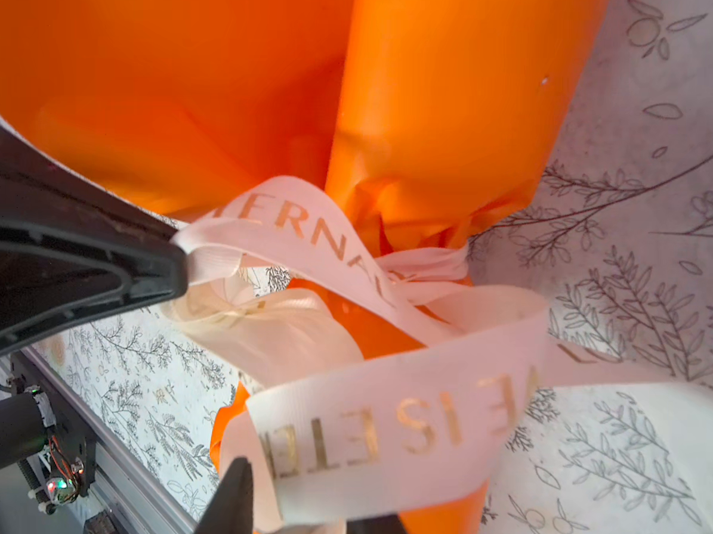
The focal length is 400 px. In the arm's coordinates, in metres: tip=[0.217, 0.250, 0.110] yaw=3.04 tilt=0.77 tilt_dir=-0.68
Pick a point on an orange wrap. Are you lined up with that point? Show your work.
Orange wrap: at (148, 0)
Going straight down, the gripper lands at: (294, 483)
Gap right in the image ~ -0.049 m
Gap up in the image ~ 0.115 m
Image right, in the arm's axes = (cos(yaw), sin(yaw)) = (cos(3.04), sin(3.04)) = (-0.995, 0.101)
Image up, in the arm's axes = (-sin(yaw), cos(yaw)) = (-0.101, -0.995)
Move = gap right * image right + gap up * image up = -0.049 * (-0.995, 0.101) + 0.115 * (-0.101, -0.995) = (0.037, -0.119) m
Target = tip + move = (0.217, 0.250) + (0.037, -0.119) = (0.254, 0.131) m
Length of the move = sqrt(0.037**2 + (-0.119)**2) = 0.125 m
Lined up (within 0.02 m)? 0.125 >= 0.02, so no
